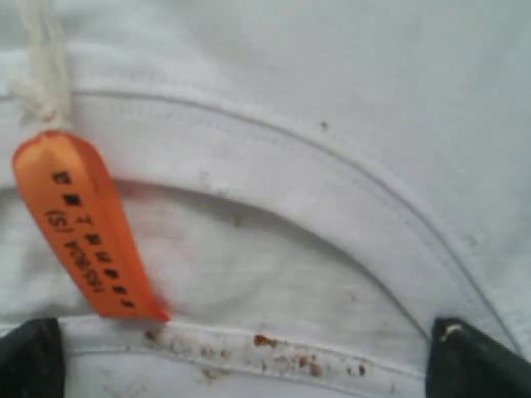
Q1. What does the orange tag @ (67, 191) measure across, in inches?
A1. 0.6

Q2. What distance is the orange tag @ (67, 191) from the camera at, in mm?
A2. 95

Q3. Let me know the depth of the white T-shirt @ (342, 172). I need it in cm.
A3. 10.7

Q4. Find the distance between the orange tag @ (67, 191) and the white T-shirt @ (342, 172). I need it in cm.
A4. 5.6

